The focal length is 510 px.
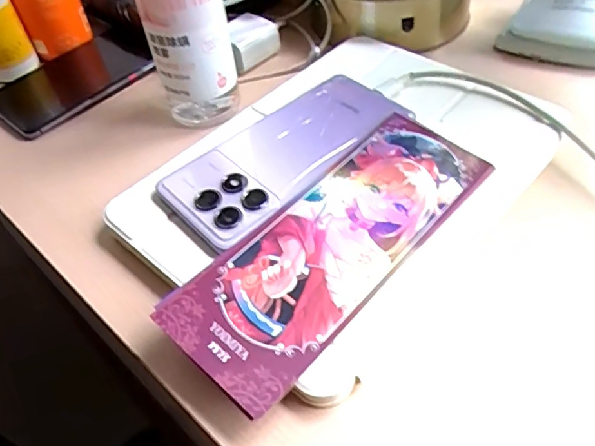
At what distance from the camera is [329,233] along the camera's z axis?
0.27 meters

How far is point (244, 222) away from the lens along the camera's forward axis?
0.899ft

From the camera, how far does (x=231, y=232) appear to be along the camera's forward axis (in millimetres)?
271

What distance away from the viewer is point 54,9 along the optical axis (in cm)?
41.3

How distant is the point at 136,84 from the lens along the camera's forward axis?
422 millimetres

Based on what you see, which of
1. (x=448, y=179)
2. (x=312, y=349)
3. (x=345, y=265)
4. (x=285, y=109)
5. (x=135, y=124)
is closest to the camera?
(x=312, y=349)

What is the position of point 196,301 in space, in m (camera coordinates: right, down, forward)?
(-0.048, 0.038, 0.244)

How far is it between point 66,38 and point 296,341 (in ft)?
1.23

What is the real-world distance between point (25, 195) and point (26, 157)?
0.03 metres

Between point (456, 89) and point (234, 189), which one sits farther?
point (456, 89)

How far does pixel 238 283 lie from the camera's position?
251 mm

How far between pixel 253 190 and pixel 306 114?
0.08m

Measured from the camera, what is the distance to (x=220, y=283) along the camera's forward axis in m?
0.25

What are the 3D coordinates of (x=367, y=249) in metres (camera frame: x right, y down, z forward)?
(0.036, 0.014, 0.264)

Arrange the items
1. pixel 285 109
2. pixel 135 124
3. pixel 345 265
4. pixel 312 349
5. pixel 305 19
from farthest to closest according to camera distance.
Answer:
pixel 305 19 → pixel 135 124 → pixel 285 109 → pixel 345 265 → pixel 312 349

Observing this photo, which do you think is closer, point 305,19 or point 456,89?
point 456,89

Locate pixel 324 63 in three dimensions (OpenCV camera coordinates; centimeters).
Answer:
(2.1, -12.1, 38.7)

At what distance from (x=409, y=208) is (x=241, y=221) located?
0.302 ft

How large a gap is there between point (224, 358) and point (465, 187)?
0.532 ft

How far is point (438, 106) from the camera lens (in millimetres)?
342

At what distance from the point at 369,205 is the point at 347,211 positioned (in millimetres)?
13

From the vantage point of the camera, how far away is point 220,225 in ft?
0.90

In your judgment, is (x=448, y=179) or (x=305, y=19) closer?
(x=448, y=179)
